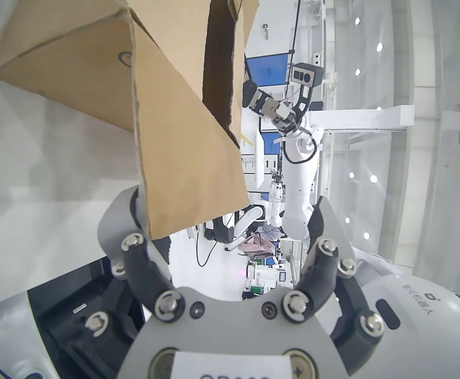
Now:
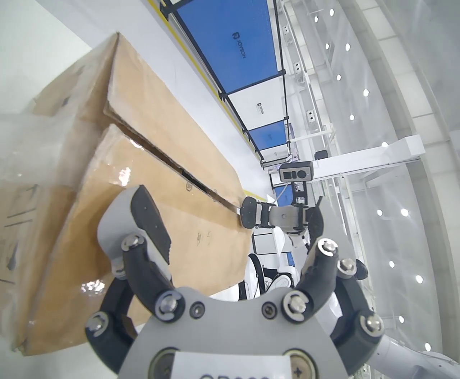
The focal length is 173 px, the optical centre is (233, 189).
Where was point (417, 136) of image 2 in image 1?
[412, 107]
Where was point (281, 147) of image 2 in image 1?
[278, 88]
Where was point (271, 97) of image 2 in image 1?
[280, 22]
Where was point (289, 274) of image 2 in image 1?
[263, 206]
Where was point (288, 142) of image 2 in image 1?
[287, 83]
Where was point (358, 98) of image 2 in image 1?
[370, 51]
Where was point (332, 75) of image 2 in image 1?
[351, 16]
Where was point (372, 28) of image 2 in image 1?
out of view
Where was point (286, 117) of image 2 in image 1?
[292, 51]
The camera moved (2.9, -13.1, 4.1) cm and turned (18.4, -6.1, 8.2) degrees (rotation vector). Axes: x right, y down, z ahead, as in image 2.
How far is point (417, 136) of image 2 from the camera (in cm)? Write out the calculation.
Same point in image 1: (412, 107)
Lens distortion: too large to triangulate
Depth ≈ 517.9 cm
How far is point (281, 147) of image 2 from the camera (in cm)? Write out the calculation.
Same point in image 1: (278, 88)
Lens distortion: small
Without the rotation = (278, 88) rotated by (-18.4, 6.1, -8.2) degrees = (281, 145)
Parallax in y = 145 - 147 = -2 px, too small to triangulate
Depth ≈ 546.1 cm
